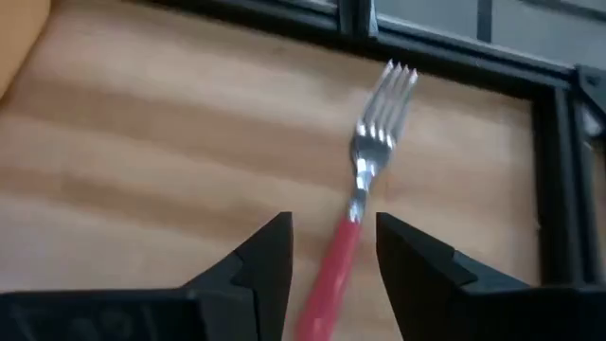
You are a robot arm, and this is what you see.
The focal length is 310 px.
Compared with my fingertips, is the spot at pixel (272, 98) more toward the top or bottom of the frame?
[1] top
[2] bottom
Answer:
[1]
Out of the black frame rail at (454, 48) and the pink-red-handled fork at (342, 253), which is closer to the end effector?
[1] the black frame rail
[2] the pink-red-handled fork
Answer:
[2]
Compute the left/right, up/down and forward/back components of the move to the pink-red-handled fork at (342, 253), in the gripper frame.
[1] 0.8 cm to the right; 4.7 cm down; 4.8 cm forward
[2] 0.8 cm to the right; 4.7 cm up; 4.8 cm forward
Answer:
[1]
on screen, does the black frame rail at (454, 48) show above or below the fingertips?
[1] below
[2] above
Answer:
[2]
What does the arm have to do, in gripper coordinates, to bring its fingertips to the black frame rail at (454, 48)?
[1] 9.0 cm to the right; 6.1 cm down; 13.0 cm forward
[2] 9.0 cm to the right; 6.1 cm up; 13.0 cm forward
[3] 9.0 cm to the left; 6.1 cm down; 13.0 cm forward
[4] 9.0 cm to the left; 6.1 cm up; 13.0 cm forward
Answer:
[2]
